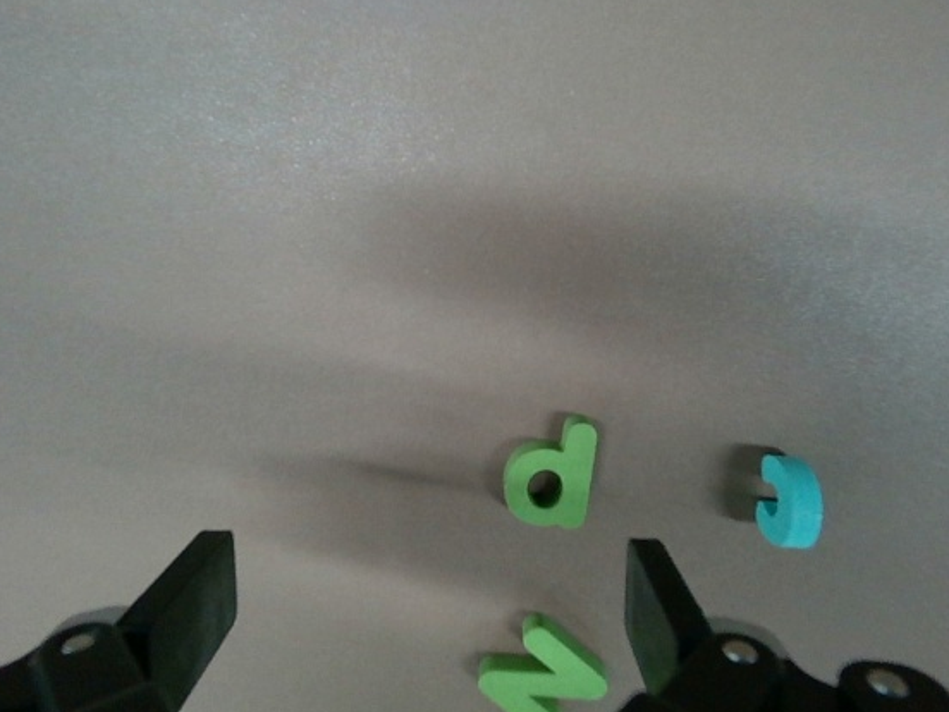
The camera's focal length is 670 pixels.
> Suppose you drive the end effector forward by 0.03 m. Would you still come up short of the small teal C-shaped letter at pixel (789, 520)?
Nope
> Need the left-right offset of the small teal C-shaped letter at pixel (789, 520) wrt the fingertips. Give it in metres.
Right by 0.097 m
